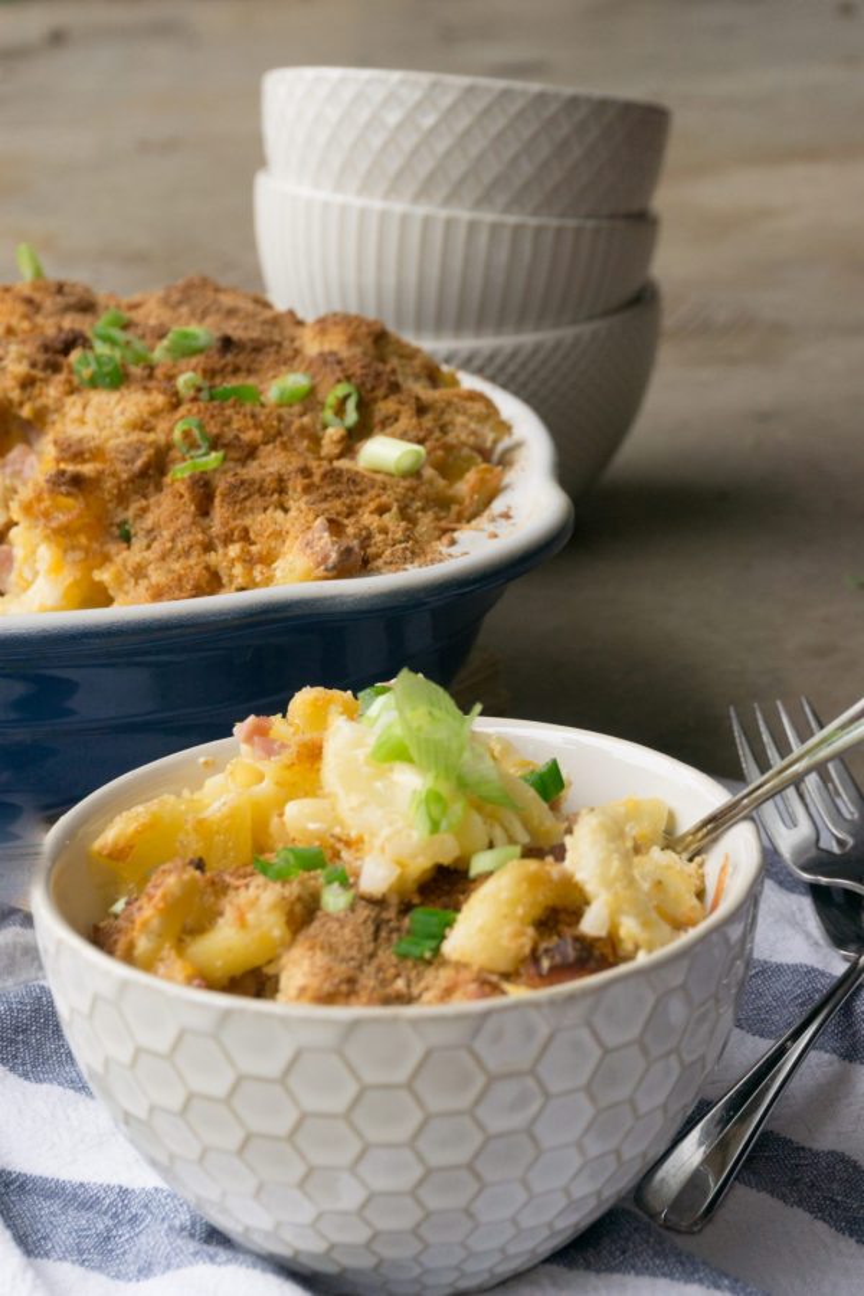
As for the fork tine at column 752, row 775 and the mac and cheese in bowl at column 389, row 864, the farther away is the fork tine.
A straight line from the mac and cheese in bowl at column 389, row 864 to the sliced green onion at column 431, row 725 would be 2.4 centimetres long.
Between the sliced green onion at column 431, row 725 and the stack of white bowl at column 474, row 232, the one that lies farther from the camera is the stack of white bowl.
Looking through the camera, the textured white bowl at column 461, row 140 is about 72.5 centimetres away.
From the viewpoint of this photo, the spot at pixel column 575, row 403 is 76.5 centimetres away.
Of the spot at pixel column 280, row 110 and the spot at pixel column 837, row 1090, the camera is farther from the spot at pixel column 280, row 110.
The z-distance from the camera to the spot at pixel column 743, row 500 is 85.2 centimetres.
